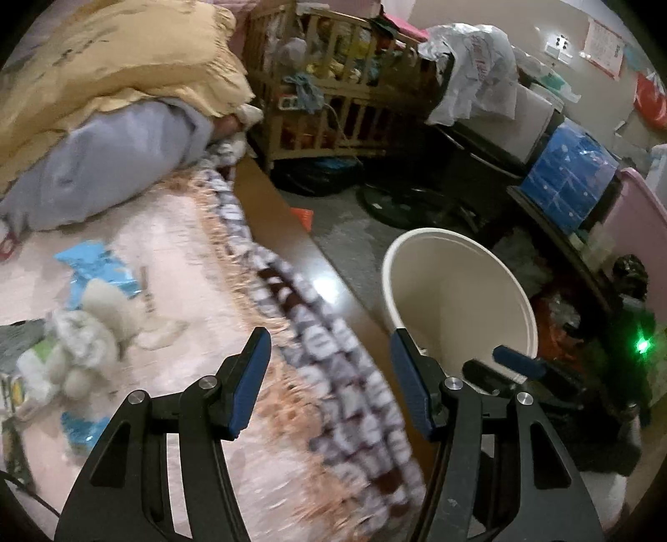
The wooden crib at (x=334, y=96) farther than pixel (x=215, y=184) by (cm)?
51.4

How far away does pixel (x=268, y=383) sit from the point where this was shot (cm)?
17.9

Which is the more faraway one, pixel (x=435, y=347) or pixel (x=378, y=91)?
pixel (x=378, y=91)

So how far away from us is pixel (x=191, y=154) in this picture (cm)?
30.7

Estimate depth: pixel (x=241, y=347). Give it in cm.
19.8

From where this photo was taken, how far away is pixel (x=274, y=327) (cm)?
21.4

